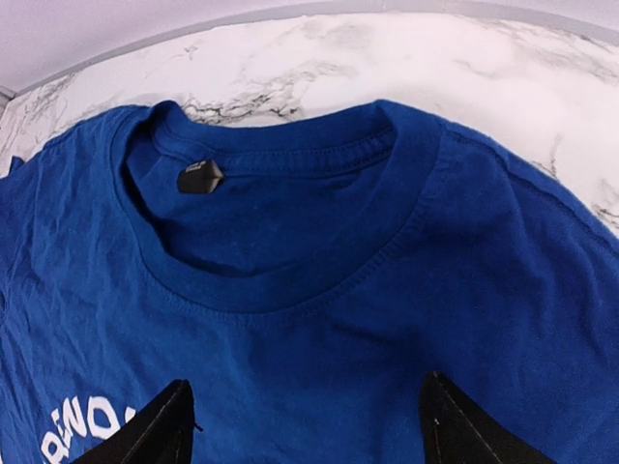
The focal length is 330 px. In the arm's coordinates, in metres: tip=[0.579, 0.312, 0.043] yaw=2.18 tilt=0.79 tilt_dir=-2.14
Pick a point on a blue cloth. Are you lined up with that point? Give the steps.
Blue cloth: pixel (374, 246)
Going straight down, the gripper lands at: (327, 384)
Error right in the image ≈ 0.020 m
Error up in the image ≈ 0.050 m
Image right, in the arm's axes = (cos(yaw), sin(yaw)) = (cos(2.18), sin(2.18)) = (-0.572, 0.820)
Image up, in the arm's axes = (-sin(yaw), cos(yaw)) = (-0.820, -0.572)
Move = error right × image right + error up × image up = 0.020 × (-0.572, 0.820) + 0.050 × (-0.820, -0.572) = (-0.052, -0.012) m
Goal = tip + move = (0.579, 0.312) + (-0.052, -0.012) = (0.527, 0.300) m
Length of the move = √((-0.052)² + (-0.012)²) = 0.053 m
Lined up (within 0.02 m)? 0.053 ≥ 0.02, so no
